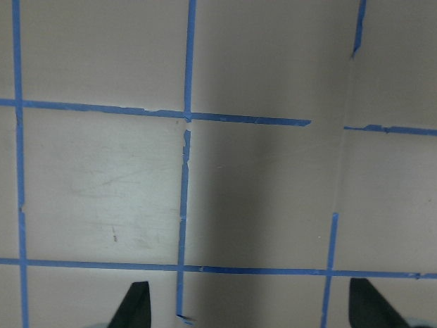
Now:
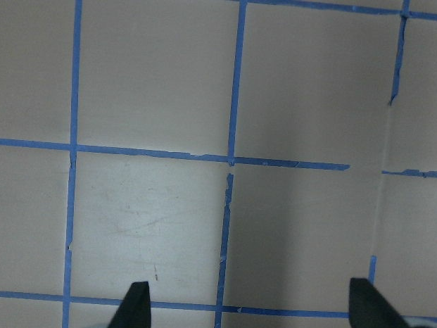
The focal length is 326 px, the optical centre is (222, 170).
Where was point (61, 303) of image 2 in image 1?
[18, 266]
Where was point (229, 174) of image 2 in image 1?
[186, 131]
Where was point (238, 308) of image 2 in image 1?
[200, 267]
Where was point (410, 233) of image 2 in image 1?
[372, 189]
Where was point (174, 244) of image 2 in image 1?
[131, 204]
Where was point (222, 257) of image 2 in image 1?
[181, 217]
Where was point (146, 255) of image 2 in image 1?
[103, 216]
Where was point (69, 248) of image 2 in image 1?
[21, 210]
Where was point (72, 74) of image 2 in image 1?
[13, 23]
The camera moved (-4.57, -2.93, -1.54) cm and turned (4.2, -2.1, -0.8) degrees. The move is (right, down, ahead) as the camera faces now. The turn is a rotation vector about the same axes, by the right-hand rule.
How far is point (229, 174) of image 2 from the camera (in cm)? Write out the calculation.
Match in image 1: (186, 131)
Lens distortion: small
Without the rotation = (186, 131) rotated by (-4.2, 2.1, 0.8) degrees = (199, 155)
Shift in x = 199 - 229 = -30 px
Pixels from centre = 199 - 222 = -23 px
Depth = (focal length × move right - pixels from centre × move ahead) / shift = (326 × (-4.57) - (-23) × (-1.54)) / (-30) = (-1489.82 - 35.42) / (-30) = -1525.24 / (-30) = 50.8 cm
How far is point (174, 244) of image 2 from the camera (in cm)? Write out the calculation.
Match in image 1: (131, 204)
Lens distortion: small
Without the rotation = (131, 204) rotated by (-4.2, 2.1, 0.8) degrees = (142, 227)
Shift in x = 142 - 174 = -32 px
Pixels from centre = 142 - 222 = -80 px
Depth = (focal length × move right - pixels from centre × move ahead) / shift = (326 × (-4.57) - (-80) × (-1.54)) / (-32) = (-1489.82 - 123.2) / (-32) = -1613.02 / (-32) = 50.4 cm
